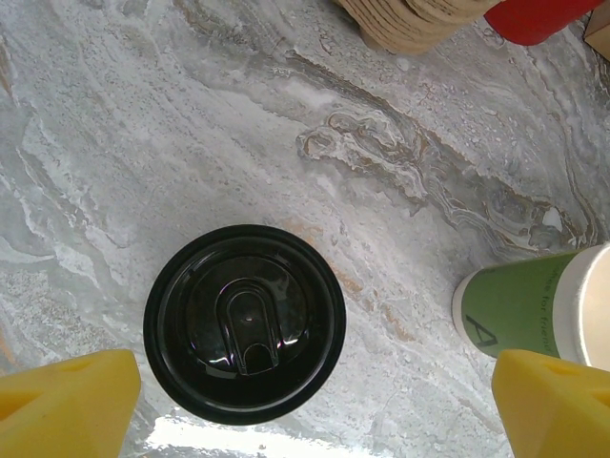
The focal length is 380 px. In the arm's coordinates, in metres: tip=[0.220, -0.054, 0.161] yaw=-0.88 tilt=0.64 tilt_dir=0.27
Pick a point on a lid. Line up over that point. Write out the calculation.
Lid: pixel (244, 322)
Where the gripper would land: (254, 322)
Error right in the picture: about -0.006 m
Error up in the picture: about -0.001 m
Picture right, in the arm's axes = (cos(yaw), sin(yaw)) = (cos(-0.88), sin(-0.88)) = (0.637, -0.771)
Picture up, in the arm's axes = (-sin(yaw), cos(yaw)) = (0.771, 0.637)
Move = error right * picture right + error up * picture up = -0.006 * (0.637, -0.771) + (-0.001) * (0.771, 0.637) = (-0.005, 0.004) m
Goal = tip + move = (0.220, -0.054) + (-0.005, 0.004) = (0.215, -0.050) m
Distance to move = sqrt((-0.005)^2 + 0.004^2) = 0.006 m
Lined up to begin with (within 0.02 m)? 0.006 < 0.02, so yes
